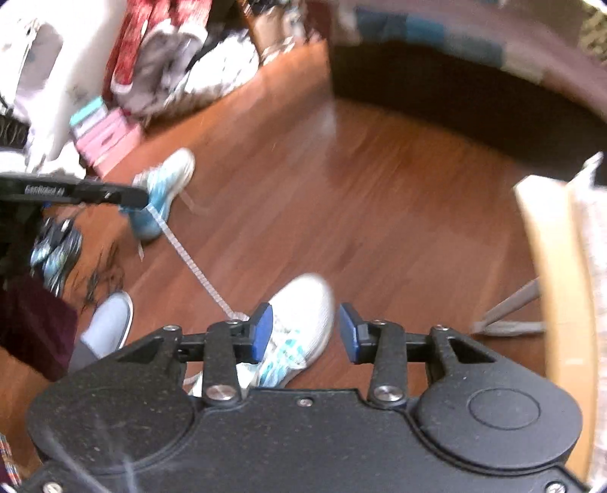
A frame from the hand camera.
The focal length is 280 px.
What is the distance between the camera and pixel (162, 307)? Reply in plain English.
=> Looking through the camera, pixel (162, 307) is about 0.510 m away.
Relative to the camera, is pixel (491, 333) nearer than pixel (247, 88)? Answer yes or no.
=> yes
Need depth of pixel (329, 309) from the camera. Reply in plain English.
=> Looking through the camera, pixel (329, 309) is about 0.416 m away.
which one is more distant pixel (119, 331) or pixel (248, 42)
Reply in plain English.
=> When pixel (119, 331) and pixel (248, 42) are compared by camera distance, the farther is pixel (248, 42).
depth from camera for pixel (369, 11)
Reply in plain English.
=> The depth of pixel (369, 11) is 0.489 m.
